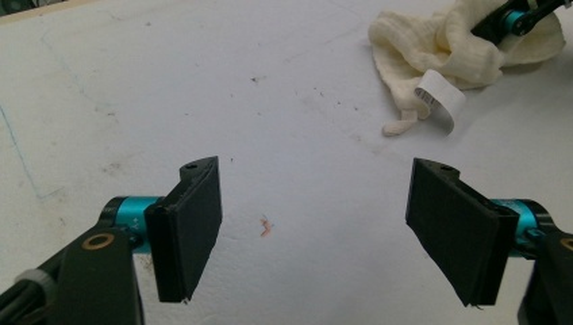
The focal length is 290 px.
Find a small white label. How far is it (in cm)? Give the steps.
Position in the image: (438, 95)
Opposite edges: (421, 79), (457, 115)
Span in the image = √((457 - 421)² + (115 - 79)²) = 51 px
Actual span ≈ 3.8 cm
Distance = focal length × actual span / span in the image = 290 × 3.8 / 51 = 21.6 cm
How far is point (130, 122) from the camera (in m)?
0.217
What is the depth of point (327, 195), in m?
0.180
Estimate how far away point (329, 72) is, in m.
0.262
